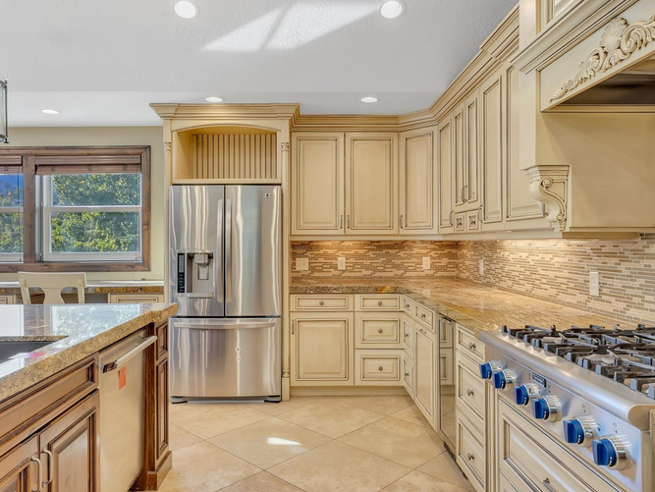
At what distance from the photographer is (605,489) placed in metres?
1.13

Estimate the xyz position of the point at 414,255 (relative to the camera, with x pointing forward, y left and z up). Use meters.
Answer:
(4.36, -0.81, -0.09)

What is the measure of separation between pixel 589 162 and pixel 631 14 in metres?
0.64

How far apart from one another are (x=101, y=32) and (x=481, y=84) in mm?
2439

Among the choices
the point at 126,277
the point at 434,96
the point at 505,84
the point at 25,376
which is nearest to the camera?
the point at 25,376

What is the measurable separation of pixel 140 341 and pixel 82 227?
276cm

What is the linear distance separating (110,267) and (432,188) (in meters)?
3.08

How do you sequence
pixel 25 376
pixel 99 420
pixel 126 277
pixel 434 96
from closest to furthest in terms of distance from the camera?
1. pixel 25 376
2. pixel 99 420
3. pixel 434 96
4. pixel 126 277

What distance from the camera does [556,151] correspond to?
1.81 metres

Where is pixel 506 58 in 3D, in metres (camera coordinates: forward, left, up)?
(2.43, -0.93, 0.99)

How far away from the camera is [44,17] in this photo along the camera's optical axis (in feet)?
8.96

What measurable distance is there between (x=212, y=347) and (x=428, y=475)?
184 cm

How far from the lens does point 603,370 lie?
122cm

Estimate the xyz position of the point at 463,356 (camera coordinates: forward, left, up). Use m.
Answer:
(2.29, -0.66, -0.55)

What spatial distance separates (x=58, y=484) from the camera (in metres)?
1.41

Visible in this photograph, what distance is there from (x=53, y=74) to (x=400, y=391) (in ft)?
11.9

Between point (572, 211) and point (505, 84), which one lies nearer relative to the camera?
point (572, 211)

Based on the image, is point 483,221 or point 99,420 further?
point 483,221

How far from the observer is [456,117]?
3360mm

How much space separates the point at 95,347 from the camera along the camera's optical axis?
1.60 meters

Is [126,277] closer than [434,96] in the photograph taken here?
No

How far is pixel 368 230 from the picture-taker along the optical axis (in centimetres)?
401

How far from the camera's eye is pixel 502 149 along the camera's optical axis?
2.52 meters
